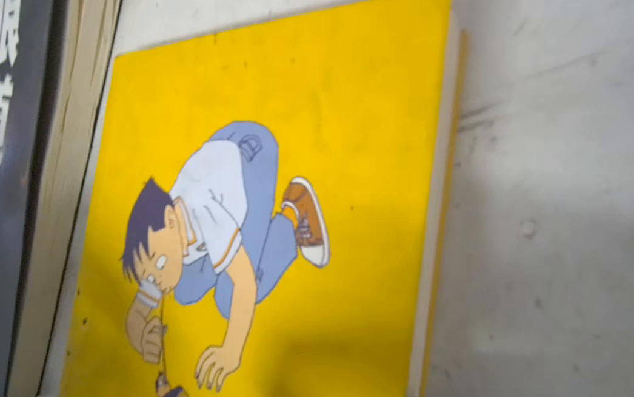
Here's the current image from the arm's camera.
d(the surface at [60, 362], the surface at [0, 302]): 3.9 centimetres
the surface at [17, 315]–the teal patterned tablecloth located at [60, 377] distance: not visible
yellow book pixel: [297, 82]
